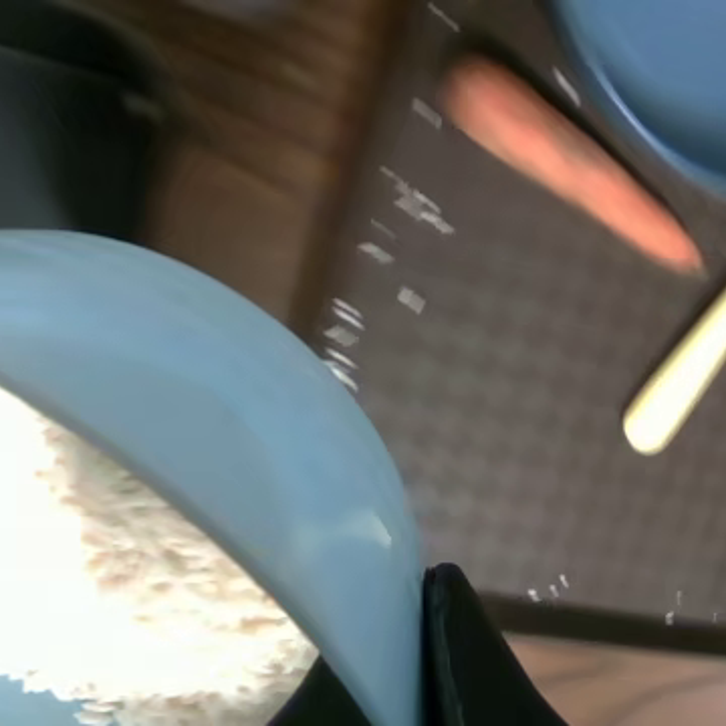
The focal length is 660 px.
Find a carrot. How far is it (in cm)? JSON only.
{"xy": [495, 107], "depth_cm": 22.7}
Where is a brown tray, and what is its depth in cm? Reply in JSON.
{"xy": [499, 325], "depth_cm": 27.1}
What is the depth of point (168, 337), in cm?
7.4
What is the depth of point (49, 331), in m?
0.063
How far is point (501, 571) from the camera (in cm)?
29.8
